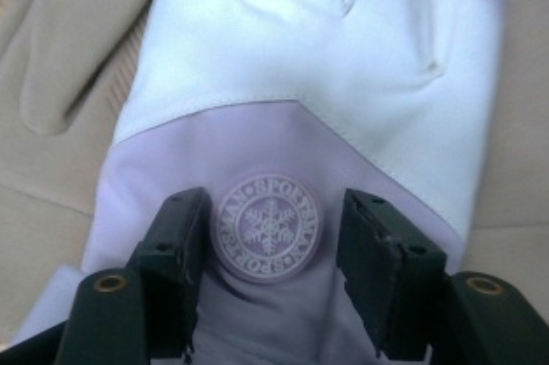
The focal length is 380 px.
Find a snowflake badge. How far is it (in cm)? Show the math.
Pixel: (268, 217)
Edge pixels: (214, 228), (319, 228)
Size in the image = 319 - 214 = 105 px
Real size ≈ 2.7 cm
Distance = focal length * real size / size in the image = 380 * 2.7 / 105 = 9.8 cm
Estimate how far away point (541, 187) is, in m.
0.11
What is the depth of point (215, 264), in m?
0.10
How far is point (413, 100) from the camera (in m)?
0.11
